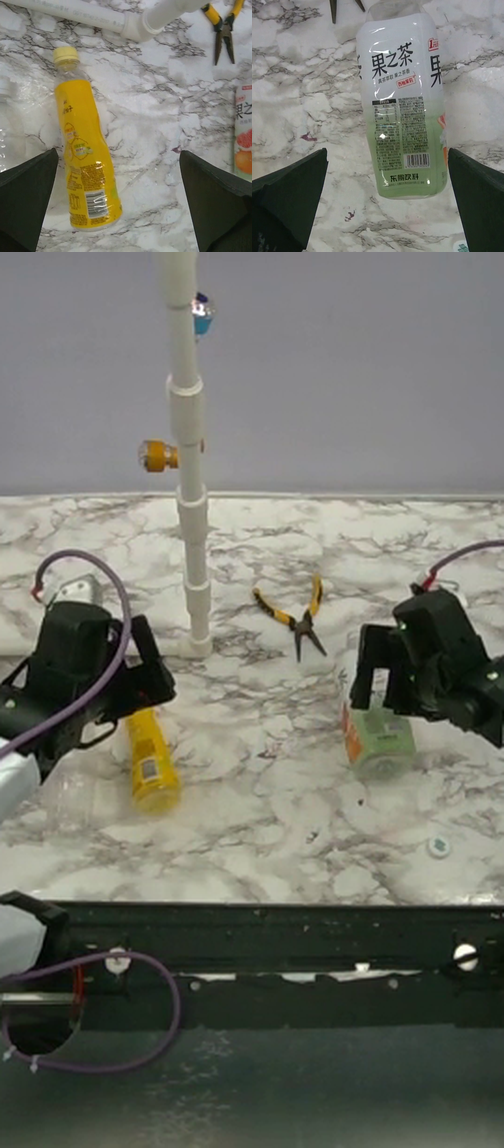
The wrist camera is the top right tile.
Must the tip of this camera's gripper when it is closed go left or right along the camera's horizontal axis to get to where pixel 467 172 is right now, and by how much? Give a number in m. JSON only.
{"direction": "right", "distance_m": 0.041}

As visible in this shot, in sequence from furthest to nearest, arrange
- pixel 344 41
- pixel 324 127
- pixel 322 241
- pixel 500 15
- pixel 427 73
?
pixel 322 241 → pixel 324 127 → pixel 344 41 → pixel 500 15 → pixel 427 73

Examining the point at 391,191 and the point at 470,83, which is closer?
the point at 391,191

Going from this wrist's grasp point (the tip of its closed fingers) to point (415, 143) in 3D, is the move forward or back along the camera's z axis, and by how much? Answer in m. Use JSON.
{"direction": "forward", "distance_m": 0.041}

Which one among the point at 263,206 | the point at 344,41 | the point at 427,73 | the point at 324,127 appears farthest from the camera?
the point at 324,127

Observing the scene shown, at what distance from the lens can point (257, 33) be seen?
1.017 ft

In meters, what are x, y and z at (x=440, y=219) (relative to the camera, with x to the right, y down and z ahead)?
(0.086, 0.128, 0.275)

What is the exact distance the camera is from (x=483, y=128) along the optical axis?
9.46 inches

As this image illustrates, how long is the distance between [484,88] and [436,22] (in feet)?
0.318

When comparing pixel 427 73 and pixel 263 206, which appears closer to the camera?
pixel 263 206

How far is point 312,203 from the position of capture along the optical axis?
0.126 meters

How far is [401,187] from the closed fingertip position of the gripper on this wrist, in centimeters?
6.3

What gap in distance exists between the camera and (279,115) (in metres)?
0.323

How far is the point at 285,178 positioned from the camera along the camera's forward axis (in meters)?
0.098

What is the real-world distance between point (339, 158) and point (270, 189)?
0.722 feet

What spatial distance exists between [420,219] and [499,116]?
17.4 cm

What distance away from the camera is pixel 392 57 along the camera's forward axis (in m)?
0.186

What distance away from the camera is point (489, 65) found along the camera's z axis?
22.7 cm

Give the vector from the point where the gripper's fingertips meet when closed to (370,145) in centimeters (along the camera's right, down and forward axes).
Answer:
(-1.3, -0.2, 5.7)

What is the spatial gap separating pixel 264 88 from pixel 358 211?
23.3 centimetres

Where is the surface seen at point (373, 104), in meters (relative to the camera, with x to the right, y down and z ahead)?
(-0.004, -0.020, 0.197)

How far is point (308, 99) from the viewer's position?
0.304m

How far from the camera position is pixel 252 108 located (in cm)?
33.6

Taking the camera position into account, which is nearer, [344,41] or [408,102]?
[408,102]

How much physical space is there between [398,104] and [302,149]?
0.637 feet

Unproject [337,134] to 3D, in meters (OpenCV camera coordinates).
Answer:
(-0.057, 0.012, 0.299)

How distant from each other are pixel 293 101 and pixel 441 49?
21.9cm
